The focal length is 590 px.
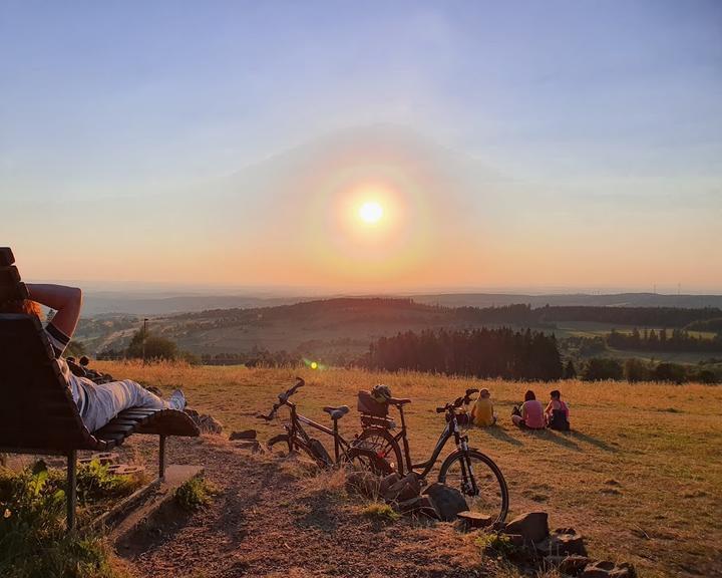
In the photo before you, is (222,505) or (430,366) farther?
(430,366)

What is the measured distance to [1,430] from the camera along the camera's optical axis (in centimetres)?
359

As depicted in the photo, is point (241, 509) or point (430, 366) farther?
point (430, 366)

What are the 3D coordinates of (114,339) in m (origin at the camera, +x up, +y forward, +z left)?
(-6.36, 73.88, 30.92)

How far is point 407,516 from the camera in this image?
5.08 m

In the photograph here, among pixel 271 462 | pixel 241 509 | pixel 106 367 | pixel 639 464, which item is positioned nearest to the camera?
pixel 241 509

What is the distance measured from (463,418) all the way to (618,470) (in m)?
4.62

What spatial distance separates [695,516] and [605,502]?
3.43 feet

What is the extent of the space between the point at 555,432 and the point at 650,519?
5.85 metres

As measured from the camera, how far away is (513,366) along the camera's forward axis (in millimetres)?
64750

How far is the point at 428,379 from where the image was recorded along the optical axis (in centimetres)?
2256

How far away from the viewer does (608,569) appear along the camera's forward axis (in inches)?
182

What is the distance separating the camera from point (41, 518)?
3.97m

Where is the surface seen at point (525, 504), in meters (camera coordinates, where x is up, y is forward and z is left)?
(-2.77, 7.57, -2.12)

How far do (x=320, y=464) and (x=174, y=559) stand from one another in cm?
296

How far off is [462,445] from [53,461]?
4.50 m

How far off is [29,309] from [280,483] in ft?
11.0

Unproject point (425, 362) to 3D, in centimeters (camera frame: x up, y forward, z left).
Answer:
(-839, 6694, -736)

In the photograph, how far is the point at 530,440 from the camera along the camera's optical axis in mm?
12125

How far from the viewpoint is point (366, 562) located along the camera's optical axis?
161 inches

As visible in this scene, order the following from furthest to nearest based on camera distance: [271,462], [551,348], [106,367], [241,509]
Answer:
[551,348] → [106,367] → [271,462] → [241,509]

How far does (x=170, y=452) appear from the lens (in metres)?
7.64

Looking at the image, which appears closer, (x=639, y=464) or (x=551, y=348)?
(x=639, y=464)
